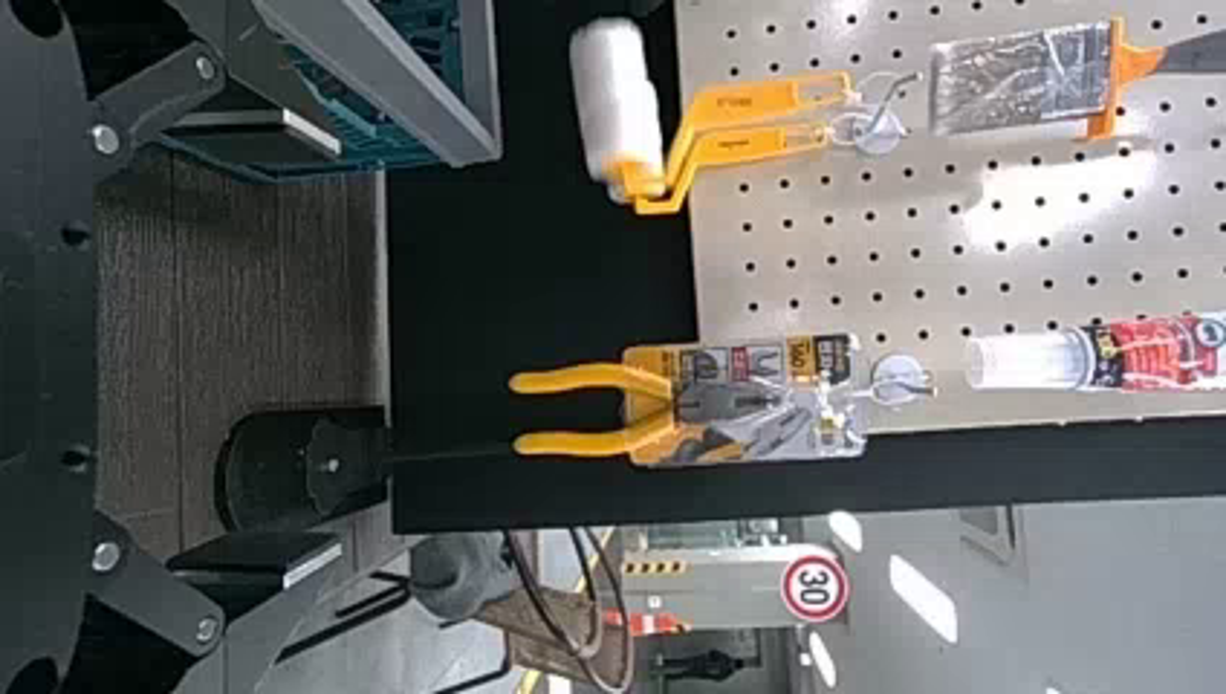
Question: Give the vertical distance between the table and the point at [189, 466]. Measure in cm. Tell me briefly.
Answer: Its height is 0.0 cm.

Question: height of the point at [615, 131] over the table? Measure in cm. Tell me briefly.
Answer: Its height is 22.8 cm.

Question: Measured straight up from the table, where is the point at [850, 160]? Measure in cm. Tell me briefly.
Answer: It's 38.0 cm up.

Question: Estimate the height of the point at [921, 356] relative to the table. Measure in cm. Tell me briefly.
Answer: Its height is 41.7 cm.

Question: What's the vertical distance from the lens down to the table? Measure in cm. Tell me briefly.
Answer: It's 27.8 cm up.

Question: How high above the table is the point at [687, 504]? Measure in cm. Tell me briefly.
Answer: Its height is 24.3 cm.

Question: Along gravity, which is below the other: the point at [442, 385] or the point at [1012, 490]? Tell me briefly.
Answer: The point at [442, 385] is lower.

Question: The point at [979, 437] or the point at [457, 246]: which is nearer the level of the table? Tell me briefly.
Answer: The point at [457, 246] is lower.

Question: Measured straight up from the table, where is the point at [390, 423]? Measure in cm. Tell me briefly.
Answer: Its height is 0.0 cm.

